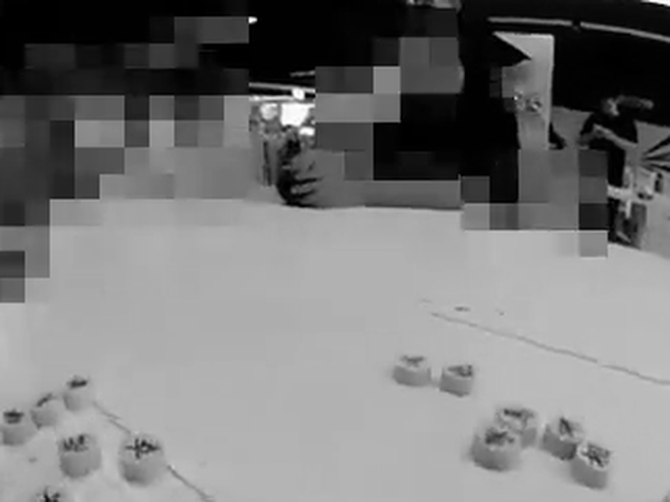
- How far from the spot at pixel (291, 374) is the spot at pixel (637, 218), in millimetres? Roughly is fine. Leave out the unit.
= 2820
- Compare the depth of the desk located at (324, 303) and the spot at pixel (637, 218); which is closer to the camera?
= desk located at (324, 303)
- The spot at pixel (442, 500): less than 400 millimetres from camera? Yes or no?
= yes
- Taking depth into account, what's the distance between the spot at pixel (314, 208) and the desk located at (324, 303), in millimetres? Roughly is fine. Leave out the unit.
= 547
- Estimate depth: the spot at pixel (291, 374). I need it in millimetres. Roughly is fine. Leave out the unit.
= 295
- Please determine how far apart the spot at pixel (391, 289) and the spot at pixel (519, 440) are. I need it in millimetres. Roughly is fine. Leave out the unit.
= 269
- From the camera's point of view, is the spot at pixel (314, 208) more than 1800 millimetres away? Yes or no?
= no
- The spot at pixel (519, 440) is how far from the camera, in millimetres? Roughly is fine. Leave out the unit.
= 205
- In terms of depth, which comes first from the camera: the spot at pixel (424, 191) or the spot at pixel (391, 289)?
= spot at pixel (391, 289)
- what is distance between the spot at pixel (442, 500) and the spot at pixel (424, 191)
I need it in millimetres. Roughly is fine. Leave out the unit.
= 838
